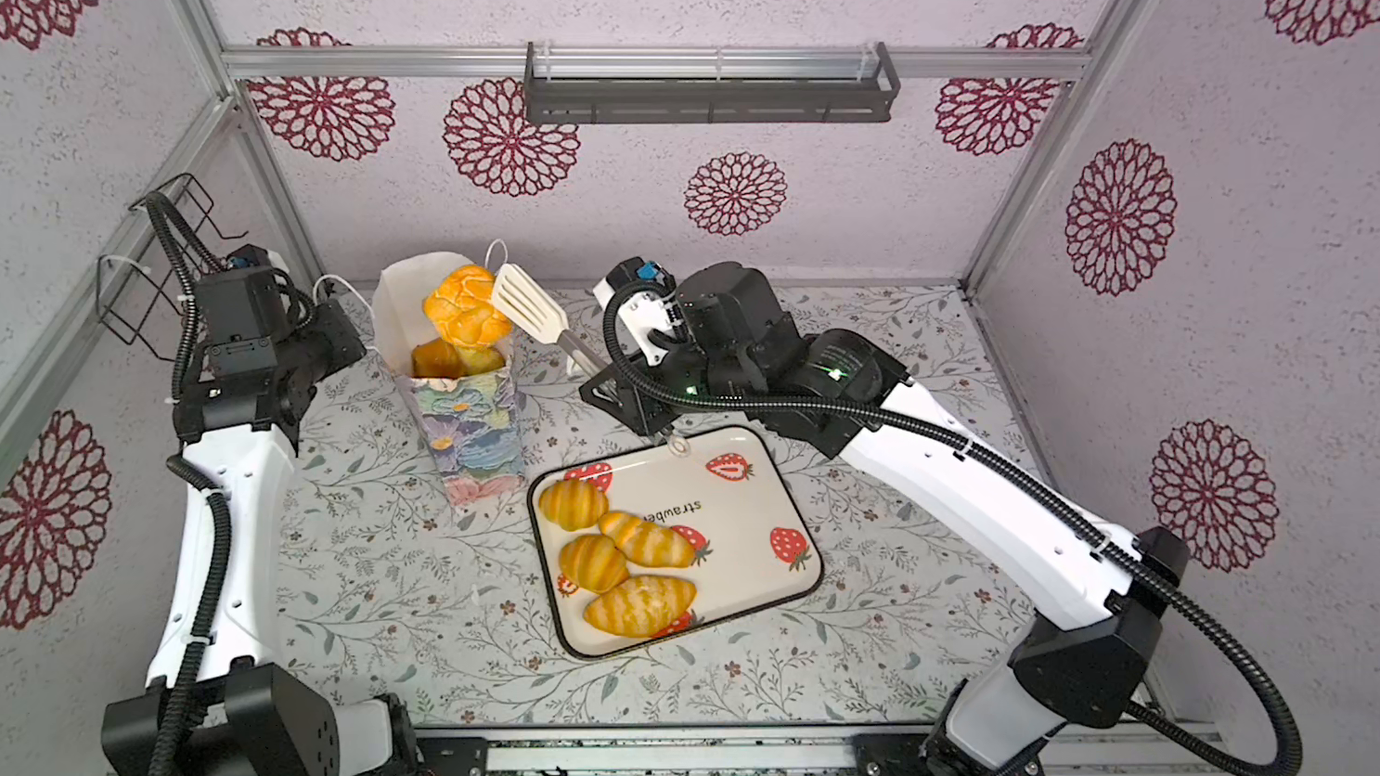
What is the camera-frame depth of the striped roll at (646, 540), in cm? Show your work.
Opposite edges: (598, 523), (694, 558)
True size: about 13.5 cm
Size in the image = sqrt((694 - 598)^2 + (558 - 523)^2) = 102 px
Focal length: about 690 px
Depth = focal length * true size / size in the image = 690 * 13.5 / 102 = 91.3 cm
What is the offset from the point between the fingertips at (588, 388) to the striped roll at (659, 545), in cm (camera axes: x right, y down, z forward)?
8.2, 21.5, 21.5
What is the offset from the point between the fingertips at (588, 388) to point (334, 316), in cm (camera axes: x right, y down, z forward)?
-25.2, -7.2, 0.2
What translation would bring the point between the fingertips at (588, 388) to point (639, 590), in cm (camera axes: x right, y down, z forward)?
5.5, 25.5, 15.9
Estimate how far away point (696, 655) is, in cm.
84.3
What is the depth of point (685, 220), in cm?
119.0
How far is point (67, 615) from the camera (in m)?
0.71
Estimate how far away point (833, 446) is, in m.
0.49
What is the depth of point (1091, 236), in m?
0.99
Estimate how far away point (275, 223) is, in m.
1.13
